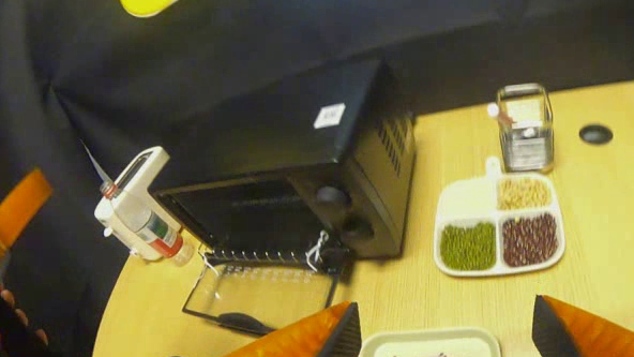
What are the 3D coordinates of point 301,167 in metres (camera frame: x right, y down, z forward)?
(-0.015, -0.011, 0.336)

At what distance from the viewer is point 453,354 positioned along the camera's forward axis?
289 millimetres

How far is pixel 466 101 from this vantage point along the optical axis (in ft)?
1.822

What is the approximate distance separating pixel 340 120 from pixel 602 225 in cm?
34.0

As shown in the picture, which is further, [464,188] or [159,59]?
[159,59]

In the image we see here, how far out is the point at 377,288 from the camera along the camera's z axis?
405 mm

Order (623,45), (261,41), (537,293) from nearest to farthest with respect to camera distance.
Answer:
(537,293) → (623,45) → (261,41)

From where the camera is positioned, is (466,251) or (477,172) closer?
(466,251)

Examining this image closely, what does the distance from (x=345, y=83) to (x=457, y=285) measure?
1.068 ft

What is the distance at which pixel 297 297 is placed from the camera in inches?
17.96

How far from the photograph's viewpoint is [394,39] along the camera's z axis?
0.518m

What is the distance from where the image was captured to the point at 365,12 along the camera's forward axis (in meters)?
0.502

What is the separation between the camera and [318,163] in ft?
1.071

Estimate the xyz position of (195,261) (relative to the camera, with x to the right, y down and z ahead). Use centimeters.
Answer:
(-25.0, 17.7, 63.4)

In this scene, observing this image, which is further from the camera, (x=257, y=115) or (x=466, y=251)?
(x=257, y=115)

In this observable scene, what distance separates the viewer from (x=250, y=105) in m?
0.538

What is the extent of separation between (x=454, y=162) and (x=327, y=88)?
238mm

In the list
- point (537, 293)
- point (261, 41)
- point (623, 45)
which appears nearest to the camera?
point (537, 293)

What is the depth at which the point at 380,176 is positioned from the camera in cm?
39.1

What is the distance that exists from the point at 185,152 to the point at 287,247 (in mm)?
225

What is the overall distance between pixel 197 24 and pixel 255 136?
1.245ft

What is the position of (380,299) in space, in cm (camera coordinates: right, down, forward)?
(6.8, 16.7, 39.1)

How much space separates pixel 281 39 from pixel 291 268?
0.440 metres
